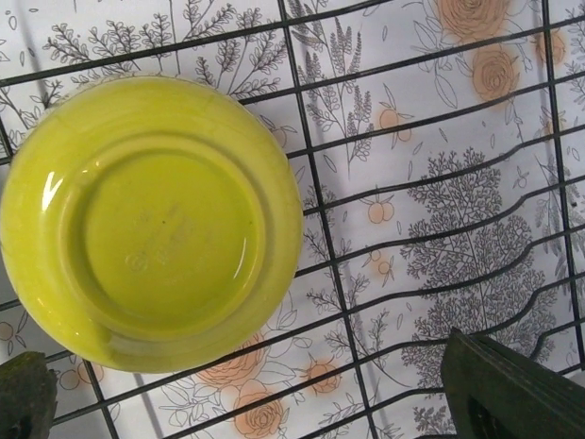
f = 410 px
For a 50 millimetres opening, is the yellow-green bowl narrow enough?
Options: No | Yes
No
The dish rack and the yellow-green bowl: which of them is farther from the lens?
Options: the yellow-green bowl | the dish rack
the dish rack
